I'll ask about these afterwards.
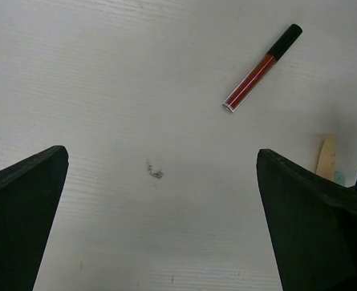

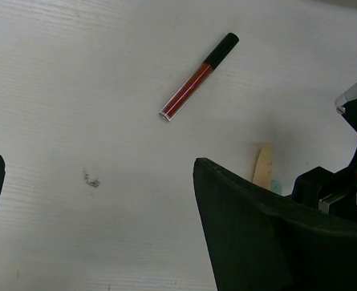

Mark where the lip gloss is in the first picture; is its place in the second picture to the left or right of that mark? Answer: Left.
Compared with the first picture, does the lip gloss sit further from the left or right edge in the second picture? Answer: Right.
